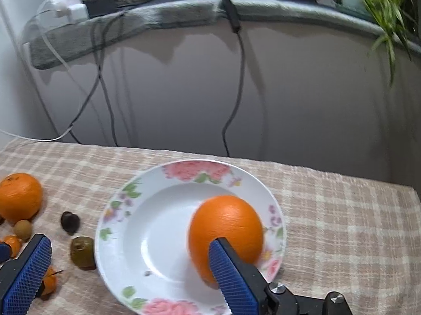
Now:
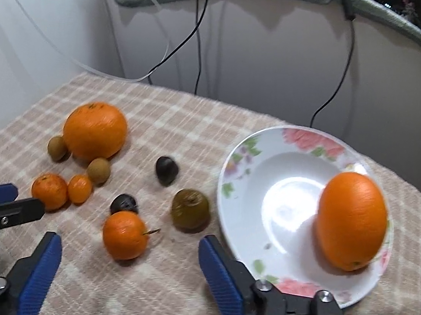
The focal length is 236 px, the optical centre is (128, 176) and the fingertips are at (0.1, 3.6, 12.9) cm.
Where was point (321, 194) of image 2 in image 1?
[190, 221]
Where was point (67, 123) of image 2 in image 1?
out of view
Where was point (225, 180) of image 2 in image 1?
[103, 226]
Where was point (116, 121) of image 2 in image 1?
[29, 188]
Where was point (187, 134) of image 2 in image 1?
[90, 186]
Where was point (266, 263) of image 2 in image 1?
[138, 288]
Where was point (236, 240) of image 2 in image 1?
[109, 273]
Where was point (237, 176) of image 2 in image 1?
[117, 220]
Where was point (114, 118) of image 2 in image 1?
[28, 186]
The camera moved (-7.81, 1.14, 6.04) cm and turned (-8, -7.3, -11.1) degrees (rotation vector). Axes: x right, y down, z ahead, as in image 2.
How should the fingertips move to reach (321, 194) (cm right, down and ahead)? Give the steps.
In image 1: (190, 221)
Lens distortion: too large to triangulate
Estimated depth ≈ 13.9 cm
Right of the camera ≈ 15.3 cm
Down from the camera ≈ 1.5 cm
Offset = (right, down, depth) − fingertips = (15.3, 1.5, 13.9) − (0.1, 3.6, 12.9) = (15.2, -2.1, 1.0) cm
Would the fingertips close on that exact spot? no
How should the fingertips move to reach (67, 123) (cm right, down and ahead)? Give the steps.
In image 1: out of view, so can't triangulate
Estimated depth ≈ 25.1 cm
Right of the camera ≈ -6.8 cm
Down from the camera ≈ -5.9 cm
Offset = (right, down, depth) − fingertips = (-6.8, -5.9, 25.1) − (0.1, 3.6, 12.9) = (-6.9, -9.5, 12.2) cm
Would the fingertips close on that exact spot? no
